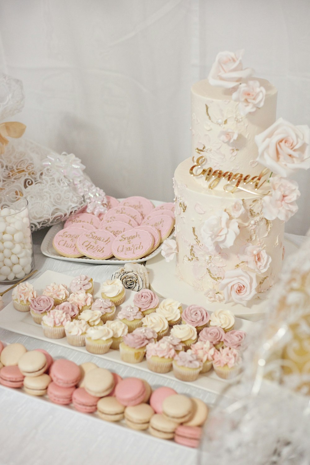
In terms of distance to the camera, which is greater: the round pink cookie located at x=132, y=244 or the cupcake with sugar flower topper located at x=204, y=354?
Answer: Farther: the round pink cookie
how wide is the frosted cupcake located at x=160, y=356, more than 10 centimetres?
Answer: no
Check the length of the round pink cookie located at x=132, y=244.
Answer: Around 8.0 centimetres long.
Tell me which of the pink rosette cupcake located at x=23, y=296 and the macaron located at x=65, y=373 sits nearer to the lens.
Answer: The macaron is the nearer one.
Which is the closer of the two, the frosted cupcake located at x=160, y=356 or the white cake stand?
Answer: the frosted cupcake
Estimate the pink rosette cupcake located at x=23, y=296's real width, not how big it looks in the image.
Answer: Roughly 5.0 centimetres.
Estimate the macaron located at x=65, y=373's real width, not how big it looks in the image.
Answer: 4.3 centimetres, roughly.
